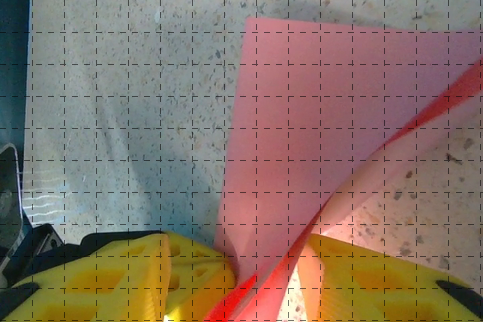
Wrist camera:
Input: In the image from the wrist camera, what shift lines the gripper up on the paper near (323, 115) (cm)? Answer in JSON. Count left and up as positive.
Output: {"left_cm": -3.2, "up_cm": 2.9}
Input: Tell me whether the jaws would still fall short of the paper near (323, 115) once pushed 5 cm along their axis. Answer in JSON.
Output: {"value": false}
